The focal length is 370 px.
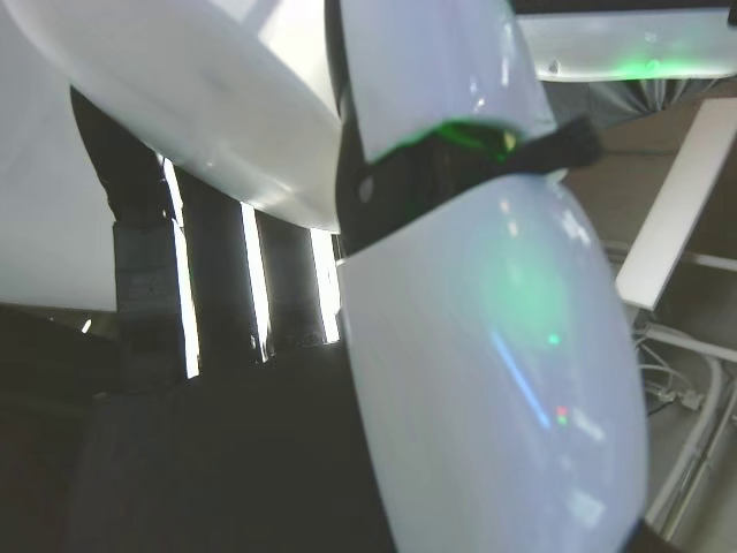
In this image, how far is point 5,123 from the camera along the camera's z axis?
0.252m

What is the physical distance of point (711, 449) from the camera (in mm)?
1348

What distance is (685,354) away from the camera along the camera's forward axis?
1.490 metres

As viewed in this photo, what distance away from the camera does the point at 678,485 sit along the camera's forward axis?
135.7 cm

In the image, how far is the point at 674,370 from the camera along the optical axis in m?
1.535

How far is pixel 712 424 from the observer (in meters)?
1.337

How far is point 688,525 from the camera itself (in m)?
1.343
